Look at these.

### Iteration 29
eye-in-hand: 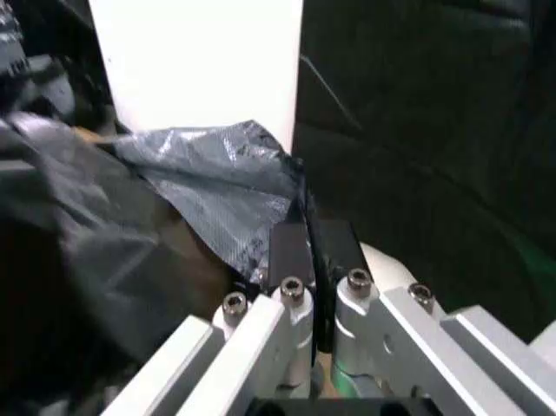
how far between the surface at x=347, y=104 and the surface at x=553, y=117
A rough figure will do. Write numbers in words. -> Seventeen centimetres.

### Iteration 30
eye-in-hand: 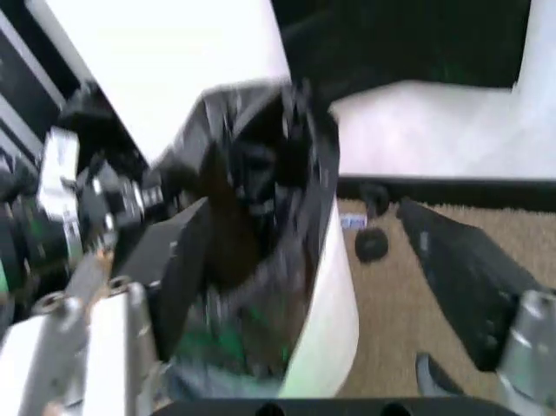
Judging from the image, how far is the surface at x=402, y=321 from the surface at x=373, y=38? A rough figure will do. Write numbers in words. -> Thirty-four centimetres.
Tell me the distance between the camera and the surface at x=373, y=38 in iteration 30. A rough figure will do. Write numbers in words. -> Forty centimetres.
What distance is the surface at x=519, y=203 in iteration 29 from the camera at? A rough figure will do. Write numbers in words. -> Twenty-five centimetres.
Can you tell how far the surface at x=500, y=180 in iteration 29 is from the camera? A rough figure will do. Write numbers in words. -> Twenty-five centimetres.
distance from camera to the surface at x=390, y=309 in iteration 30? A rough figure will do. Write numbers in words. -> Forty-eight centimetres.
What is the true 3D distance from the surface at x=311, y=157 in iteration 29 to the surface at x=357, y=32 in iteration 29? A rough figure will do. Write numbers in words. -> Thirteen centimetres.
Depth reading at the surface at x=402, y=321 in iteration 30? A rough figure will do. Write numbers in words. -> Forty-six centimetres.
